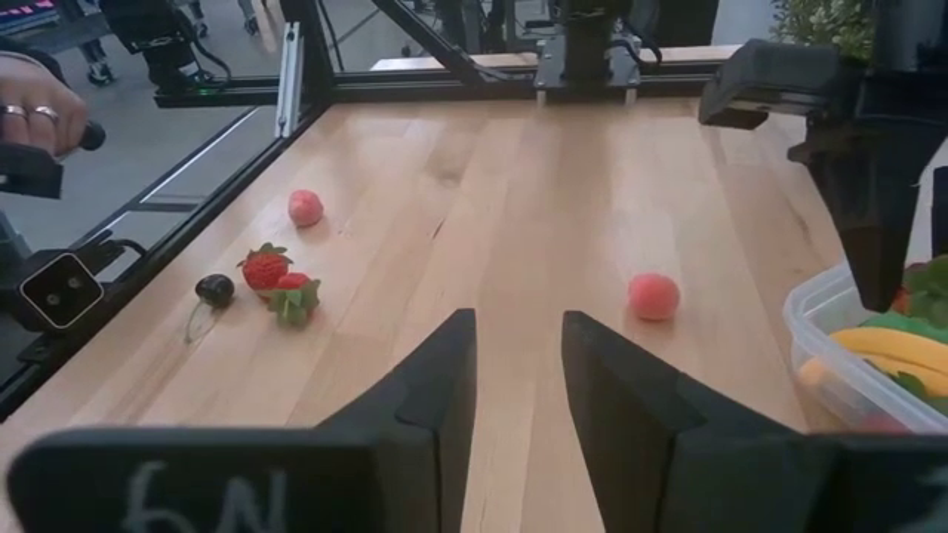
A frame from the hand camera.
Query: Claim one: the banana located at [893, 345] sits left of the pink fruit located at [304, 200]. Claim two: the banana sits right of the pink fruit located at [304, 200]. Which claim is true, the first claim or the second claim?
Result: the second claim
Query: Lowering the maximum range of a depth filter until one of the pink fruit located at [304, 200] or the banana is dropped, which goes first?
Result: the pink fruit
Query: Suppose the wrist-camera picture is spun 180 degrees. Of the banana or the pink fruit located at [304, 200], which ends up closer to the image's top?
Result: the banana
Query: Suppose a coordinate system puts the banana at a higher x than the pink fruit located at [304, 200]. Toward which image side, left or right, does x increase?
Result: right
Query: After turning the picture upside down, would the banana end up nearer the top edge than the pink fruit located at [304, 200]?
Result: yes
